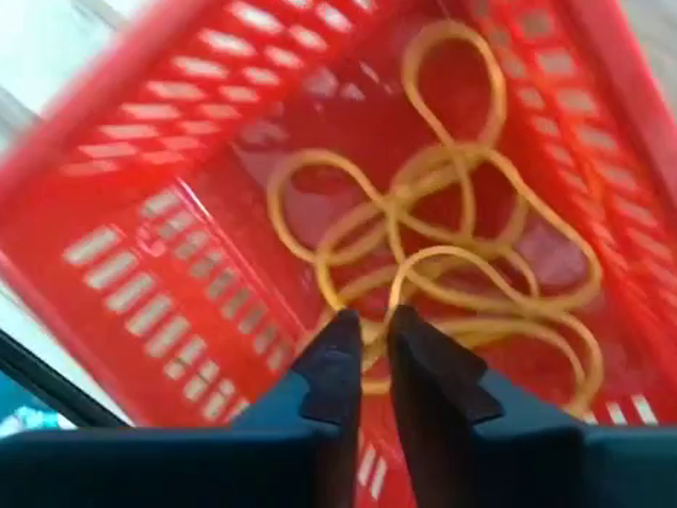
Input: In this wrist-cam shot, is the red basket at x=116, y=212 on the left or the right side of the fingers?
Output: Left
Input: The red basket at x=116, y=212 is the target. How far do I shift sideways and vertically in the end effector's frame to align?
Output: 6.5 cm to the left, 2.3 cm up
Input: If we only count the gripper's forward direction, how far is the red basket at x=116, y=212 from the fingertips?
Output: 1.7 cm
